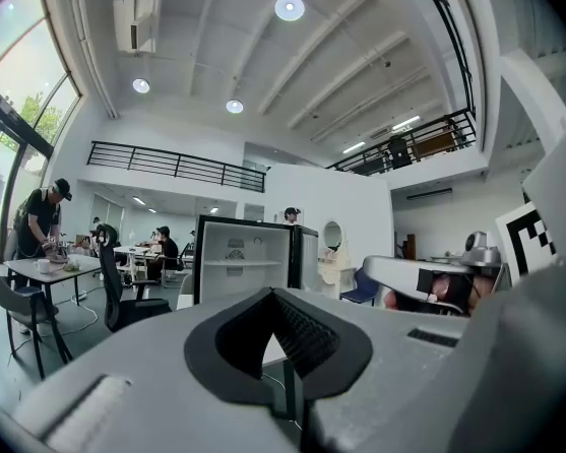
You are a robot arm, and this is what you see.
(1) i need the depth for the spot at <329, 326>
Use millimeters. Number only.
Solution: 64
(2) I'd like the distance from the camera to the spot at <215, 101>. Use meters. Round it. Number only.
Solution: 4.10
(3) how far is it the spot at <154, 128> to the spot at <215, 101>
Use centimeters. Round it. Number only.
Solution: 231
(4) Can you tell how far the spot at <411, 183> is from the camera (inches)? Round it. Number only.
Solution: 111
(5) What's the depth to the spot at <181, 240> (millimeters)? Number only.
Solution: 4535
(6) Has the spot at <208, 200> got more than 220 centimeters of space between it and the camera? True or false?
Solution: true
